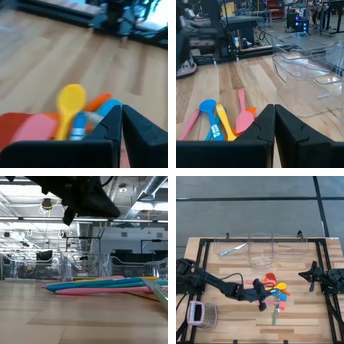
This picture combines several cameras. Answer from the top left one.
The distance between the lens and the surface at (97, 101) is 28.1 cm.
The surface at (64, 116) appears at a camera distance of 23.8 cm.
The distance between the lens and the yellow plastic spoon at (70, 105) is 25.0 cm.
The camera sees the surface at (158, 101) at a depth of 29.5 cm.
The distance from the camera to the surface at (19, 124) comes out to 25.2 cm.
The distance from the camera to the surface at (63, 47) comes out to 41.3 cm.
